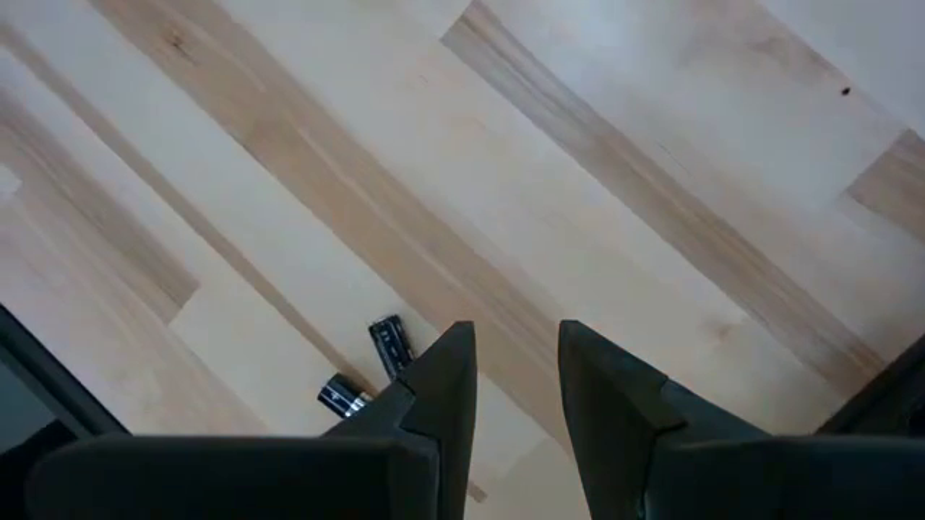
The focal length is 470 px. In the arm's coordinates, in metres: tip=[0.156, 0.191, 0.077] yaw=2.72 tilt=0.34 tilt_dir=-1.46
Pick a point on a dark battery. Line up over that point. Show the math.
Dark battery: at (386, 331)
Where the gripper would land: (531, 296)
Error right in the picture ≈ -0.059 m
Error up in the picture ≈ -0.015 m
Picture right, in the arm's axes = (cos(yaw), sin(yaw)) = (cos(2.72), sin(2.72)) = (-0.912, 0.409)
Picture up, in the arm's axes = (-sin(yaw), cos(yaw)) = (-0.409, -0.912)
Move = error right · picture right + error up · picture up = -0.059 · (-0.912, 0.409) + (-0.015) · (-0.409, -0.912) = (0.060, -0.010) m
Goal = tip + move = (0.156, 0.191) + (0.060, -0.010) = (0.216, 0.181) m
Distance to move = √(0.060² + (-0.010)²) = 0.061 m
Lined up before moving (within 0.02 m)? 0.061 ≥ 0.02, so no
